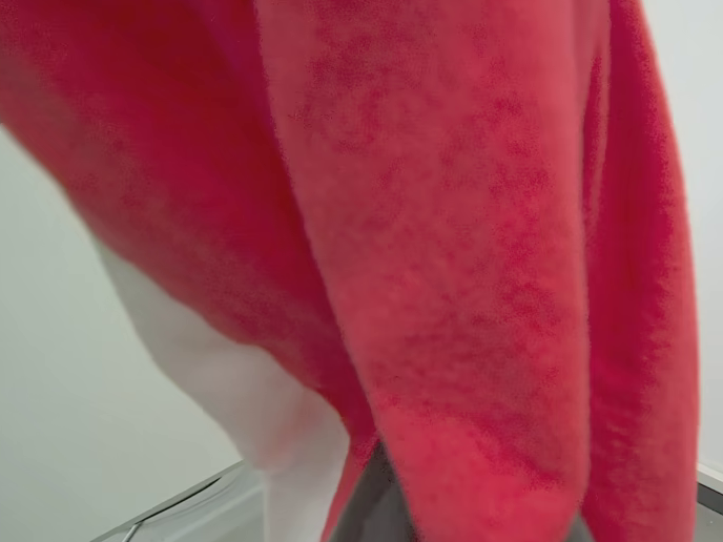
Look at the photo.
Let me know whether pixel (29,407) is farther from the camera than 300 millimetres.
Yes.

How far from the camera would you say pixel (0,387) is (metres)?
About 0.661 metres.

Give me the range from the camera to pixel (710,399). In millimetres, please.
About 629 millimetres.

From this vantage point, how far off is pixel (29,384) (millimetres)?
About 673 millimetres.

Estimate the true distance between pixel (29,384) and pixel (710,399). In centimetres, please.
About 88.1 centimetres.

